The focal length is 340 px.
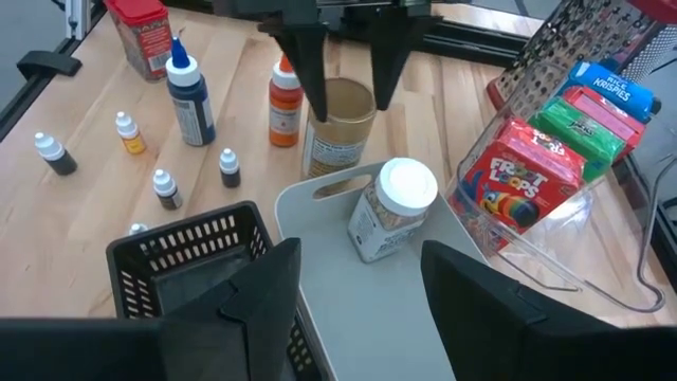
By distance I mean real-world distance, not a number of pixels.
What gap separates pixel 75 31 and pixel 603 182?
71.4 centimetres

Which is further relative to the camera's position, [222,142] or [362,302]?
[222,142]

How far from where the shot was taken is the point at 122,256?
25.1 centimetres

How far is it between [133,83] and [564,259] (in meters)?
0.536

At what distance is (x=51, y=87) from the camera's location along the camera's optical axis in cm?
38.6

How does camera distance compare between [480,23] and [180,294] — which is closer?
[180,294]

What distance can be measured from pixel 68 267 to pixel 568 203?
53.2 centimetres

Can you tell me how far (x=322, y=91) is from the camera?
0.242 m

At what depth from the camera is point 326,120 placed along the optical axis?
258 mm

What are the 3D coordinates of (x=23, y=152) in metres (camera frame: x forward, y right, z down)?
(0.336, -0.309, -0.040)

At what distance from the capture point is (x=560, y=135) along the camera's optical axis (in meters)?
0.297

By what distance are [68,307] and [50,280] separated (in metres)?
0.030

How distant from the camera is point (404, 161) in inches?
10.35

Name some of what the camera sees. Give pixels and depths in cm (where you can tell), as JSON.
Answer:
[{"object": "black basket tray", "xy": [180, 270], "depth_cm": 29.6}, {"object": "grey tray", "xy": [423, 316]}, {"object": "white-lidded jar", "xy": [389, 209], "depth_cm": 25.4}, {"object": "clear tray", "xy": [529, 259]}]

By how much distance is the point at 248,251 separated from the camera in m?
0.315

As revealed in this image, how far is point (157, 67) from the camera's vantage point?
402 millimetres

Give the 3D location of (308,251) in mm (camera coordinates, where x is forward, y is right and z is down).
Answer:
(325, -26, 55)

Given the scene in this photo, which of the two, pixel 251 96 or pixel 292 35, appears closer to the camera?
pixel 292 35
